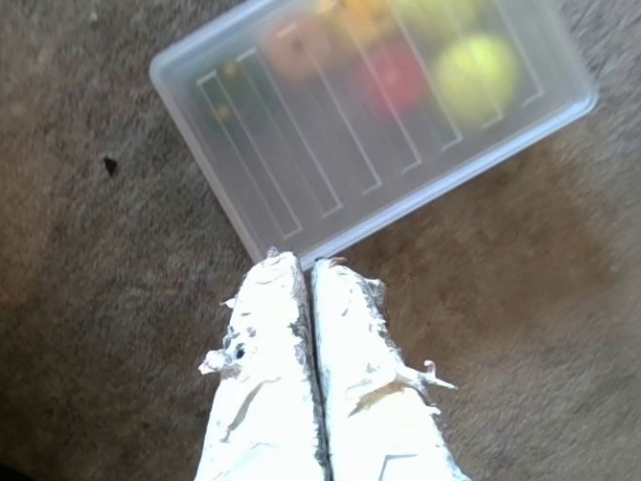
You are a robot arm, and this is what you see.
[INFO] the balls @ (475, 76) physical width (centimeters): 5.8
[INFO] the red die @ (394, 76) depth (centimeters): 45.3
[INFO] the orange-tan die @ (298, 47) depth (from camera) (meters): 0.452
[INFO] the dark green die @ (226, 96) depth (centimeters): 45.0
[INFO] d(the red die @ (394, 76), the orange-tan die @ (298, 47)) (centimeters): 7.4
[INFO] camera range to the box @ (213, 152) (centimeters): 44.6
